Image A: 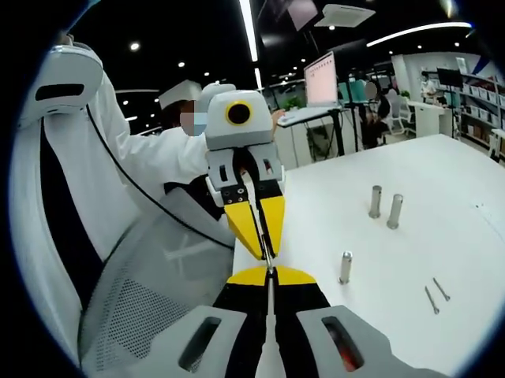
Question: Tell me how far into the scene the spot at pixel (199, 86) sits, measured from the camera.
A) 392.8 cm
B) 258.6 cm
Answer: A

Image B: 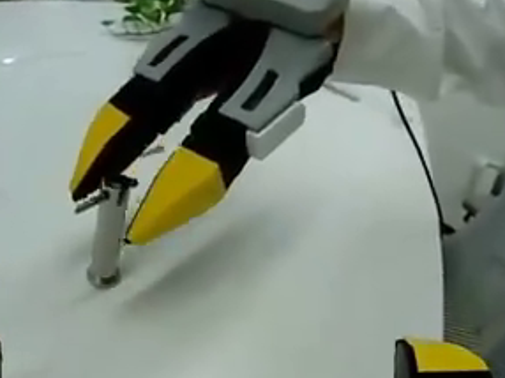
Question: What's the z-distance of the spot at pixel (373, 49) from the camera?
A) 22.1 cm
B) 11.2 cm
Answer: A

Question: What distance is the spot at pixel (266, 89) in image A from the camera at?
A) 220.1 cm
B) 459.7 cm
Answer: B

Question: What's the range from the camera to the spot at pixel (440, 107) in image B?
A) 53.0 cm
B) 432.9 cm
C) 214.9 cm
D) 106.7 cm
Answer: C

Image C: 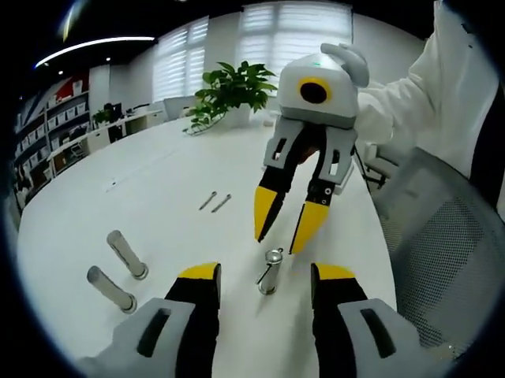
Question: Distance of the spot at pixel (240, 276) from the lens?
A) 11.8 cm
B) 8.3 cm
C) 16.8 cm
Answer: C

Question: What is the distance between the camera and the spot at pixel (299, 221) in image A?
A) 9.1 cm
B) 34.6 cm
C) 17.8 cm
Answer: B

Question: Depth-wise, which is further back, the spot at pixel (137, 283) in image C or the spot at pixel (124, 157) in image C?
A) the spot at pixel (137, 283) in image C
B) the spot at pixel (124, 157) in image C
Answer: B

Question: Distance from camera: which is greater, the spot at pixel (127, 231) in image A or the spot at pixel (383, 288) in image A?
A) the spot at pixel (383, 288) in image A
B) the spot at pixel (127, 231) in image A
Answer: B

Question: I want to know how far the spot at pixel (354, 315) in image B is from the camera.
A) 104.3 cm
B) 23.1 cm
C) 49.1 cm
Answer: B

